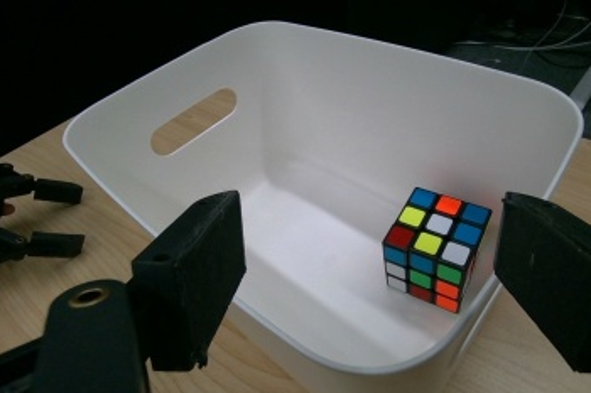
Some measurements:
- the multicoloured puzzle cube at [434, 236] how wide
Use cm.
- Best guess: 5.6 centimetres.
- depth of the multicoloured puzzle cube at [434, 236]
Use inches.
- Depth: 9.4 inches.
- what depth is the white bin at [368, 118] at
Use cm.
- I'd say 29.5 centimetres.
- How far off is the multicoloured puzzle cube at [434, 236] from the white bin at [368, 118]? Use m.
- Looks like 0.113 metres.
